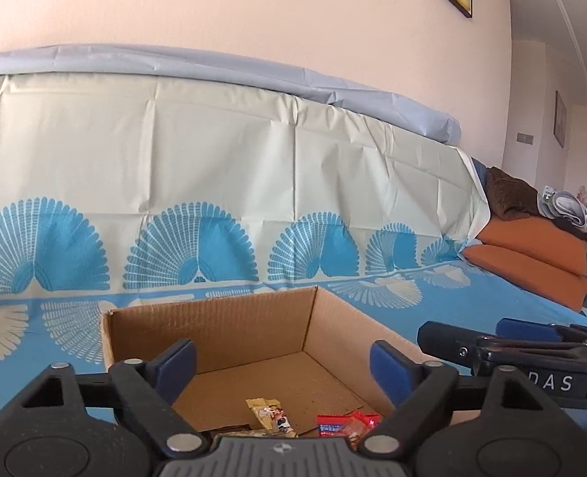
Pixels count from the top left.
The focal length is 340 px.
is the point at (x=459, y=108) nearer to camera compared to the point at (x=33, y=119)
Answer: no
Depth of the point at (x=193, y=177) from the viewer? Measure in inches. A rough figure will do.
Answer: 24 inches
Is the point at (x=457, y=247) at less than 20 inches from the camera?
Answer: no
When you look at this picture and think about how far things are from the camera, which would you say is nearer, the point at (x=322, y=197) or the point at (x=138, y=167)?
Answer: the point at (x=138, y=167)
Estimate the distance between the camera and the point at (x=197, y=21). Measure in inches. A rough figure will do.
Answer: 27 inches
